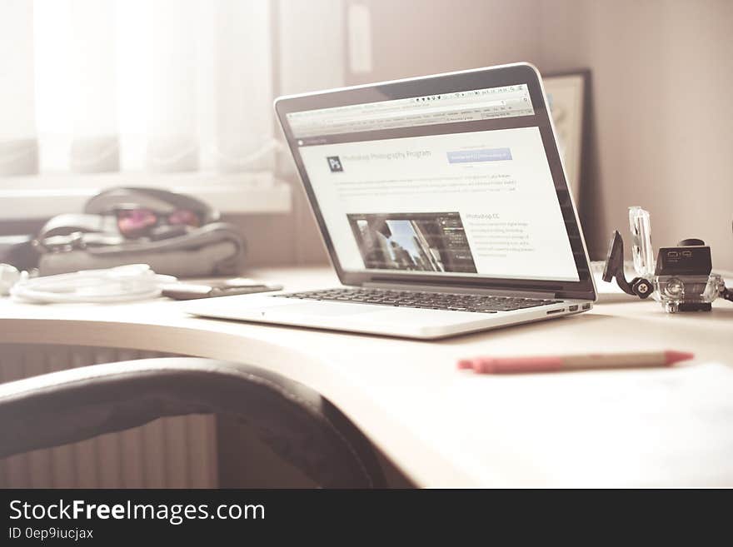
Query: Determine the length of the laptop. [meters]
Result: 0.343 metres
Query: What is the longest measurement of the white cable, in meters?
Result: 0.163 metres
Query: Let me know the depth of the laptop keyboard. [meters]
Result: 1.085 metres
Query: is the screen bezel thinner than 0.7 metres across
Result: yes
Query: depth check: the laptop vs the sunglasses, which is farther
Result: the sunglasses
